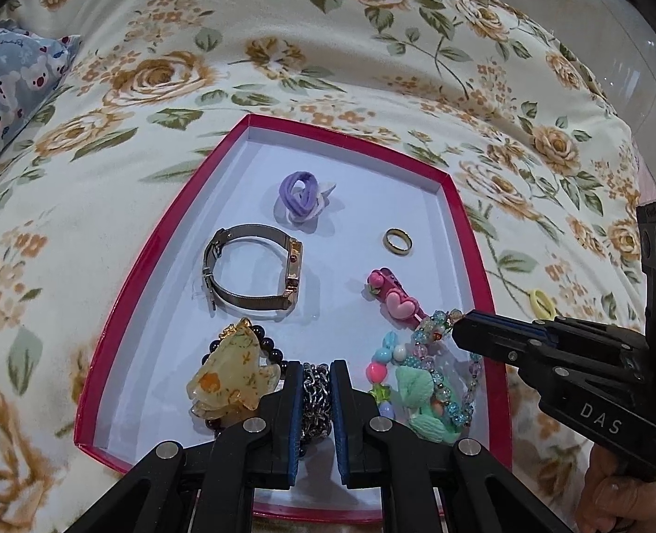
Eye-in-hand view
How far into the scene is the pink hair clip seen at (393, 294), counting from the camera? 0.172 meters
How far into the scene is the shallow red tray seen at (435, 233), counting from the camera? 0.246 meters
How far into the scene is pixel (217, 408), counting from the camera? 0.103 meters
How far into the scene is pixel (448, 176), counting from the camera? 0.274 meters
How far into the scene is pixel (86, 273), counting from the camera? 0.150 meters
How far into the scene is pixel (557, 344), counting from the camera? 0.120 meters
